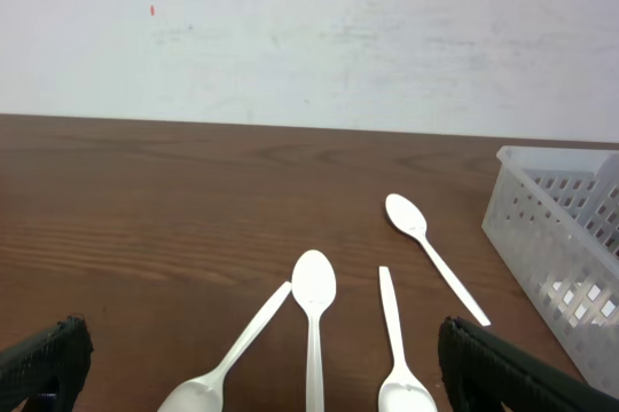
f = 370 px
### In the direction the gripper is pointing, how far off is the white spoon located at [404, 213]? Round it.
around 0.28 m

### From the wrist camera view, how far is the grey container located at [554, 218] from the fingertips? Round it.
around 0.29 m

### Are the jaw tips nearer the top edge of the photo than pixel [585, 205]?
no

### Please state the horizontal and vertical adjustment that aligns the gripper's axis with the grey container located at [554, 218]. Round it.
right 0.22 m, down 0.06 m

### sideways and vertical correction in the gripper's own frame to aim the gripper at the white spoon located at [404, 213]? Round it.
right 0.15 m, down 0.11 m

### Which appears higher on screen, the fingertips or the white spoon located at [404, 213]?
the white spoon located at [404, 213]

